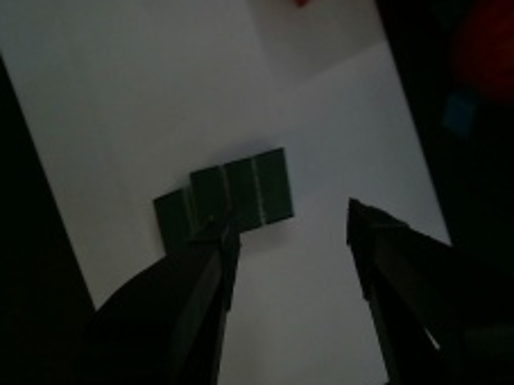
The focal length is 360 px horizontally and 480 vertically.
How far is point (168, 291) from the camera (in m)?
0.085
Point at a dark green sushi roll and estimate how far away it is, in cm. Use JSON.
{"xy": [225, 200], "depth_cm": 23.8}
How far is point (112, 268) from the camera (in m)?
0.276
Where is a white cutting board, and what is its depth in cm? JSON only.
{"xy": [116, 96], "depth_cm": 27.2}
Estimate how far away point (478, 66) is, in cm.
26.1
